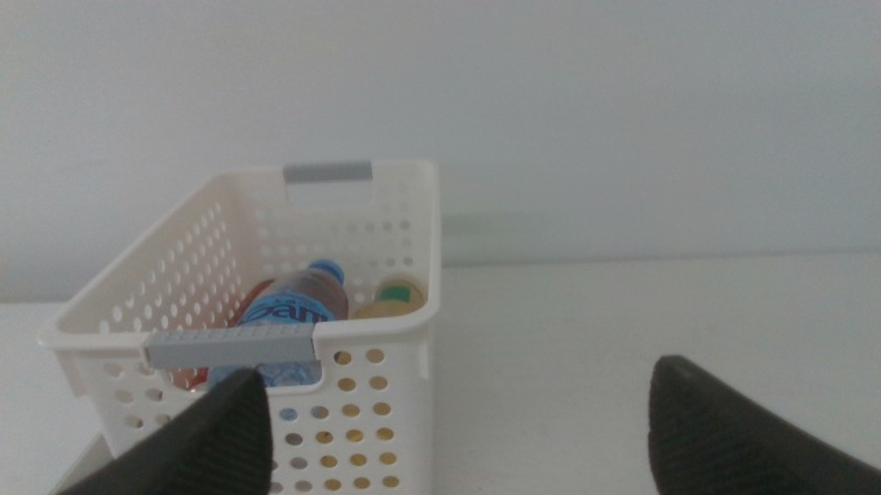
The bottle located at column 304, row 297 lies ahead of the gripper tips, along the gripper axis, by 9.4 inches.
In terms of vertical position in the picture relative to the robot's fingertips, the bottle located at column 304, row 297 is further up.
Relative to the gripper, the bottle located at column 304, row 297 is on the left.
